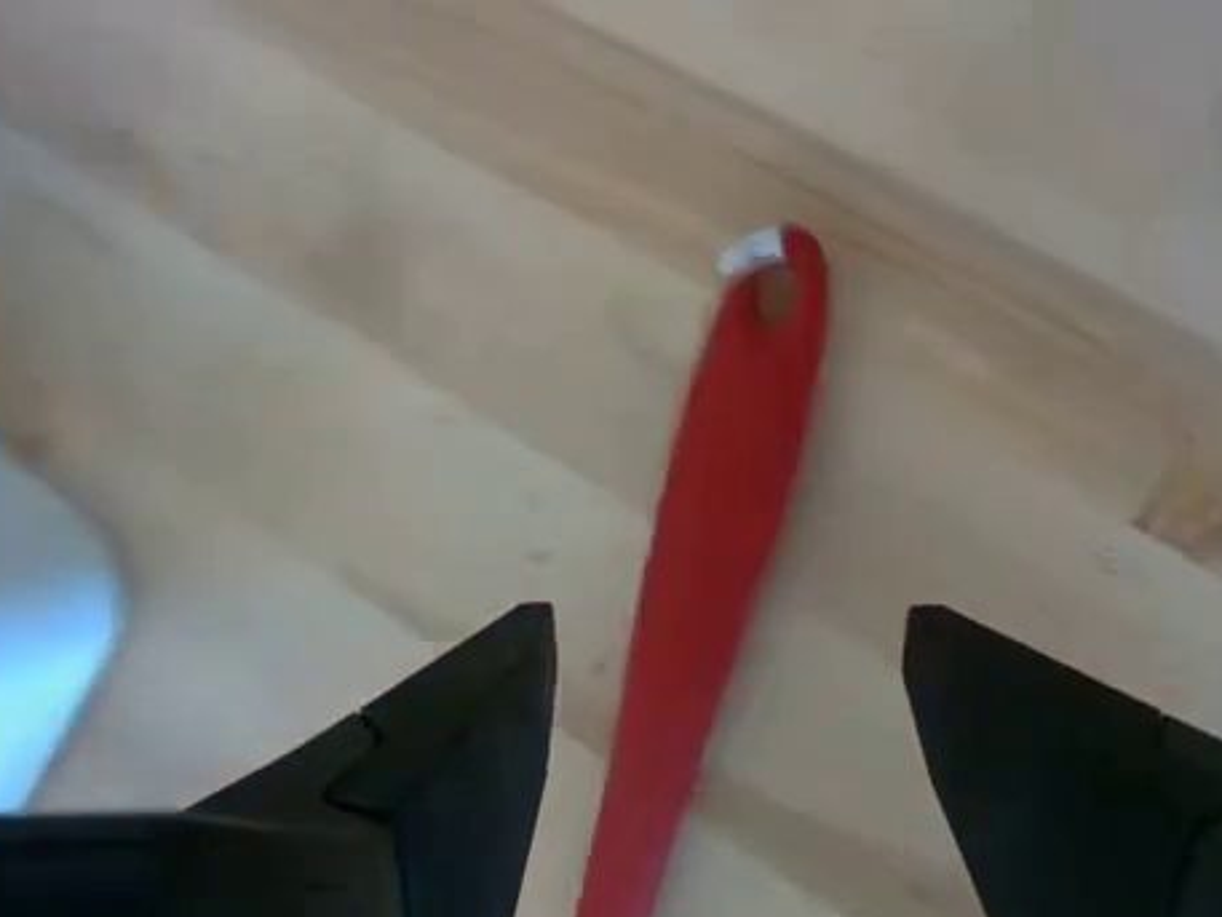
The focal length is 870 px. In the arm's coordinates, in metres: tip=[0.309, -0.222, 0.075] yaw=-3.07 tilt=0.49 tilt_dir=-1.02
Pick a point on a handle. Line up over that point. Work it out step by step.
Handle: at (728, 509)
Where the gripper would land: (784, 613)
Gap right in the image ≈ -0.009 m
Gap up in the image ≈ 0.020 m
Image right, in the arm's axes = (cos(yaw), sin(yaw)) = (cos(-3.07), sin(-3.07)) = (-0.997, -0.072)
Image up, in the arm's axes = (-sin(yaw), cos(yaw)) = (0.072, -0.997)
Move = gap right × image right + gap up × image up = -0.009 × (-0.997, -0.072) + 0.020 × (0.072, -0.997) = (0.010, -0.019) m
Target = tip + move = (0.309, -0.222) + (0.010, -0.019) = (0.319, -0.241) m
Distance to move = √(0.010² + (-0.019)²) = 0.021 m
Lined up to begin with (within 0.02 m)? 0.021 ≥ 0.02, so no
